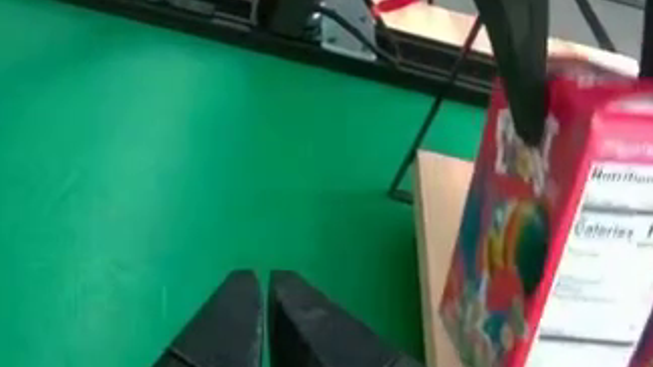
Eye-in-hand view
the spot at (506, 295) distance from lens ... 26cm
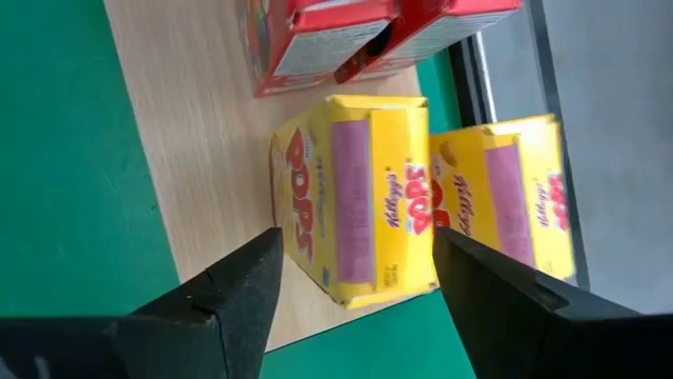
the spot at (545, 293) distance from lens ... 6cm
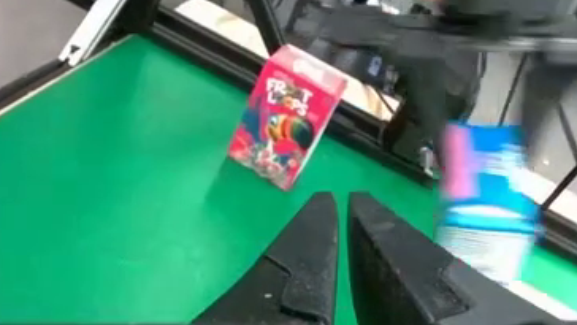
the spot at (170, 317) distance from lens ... 37cm
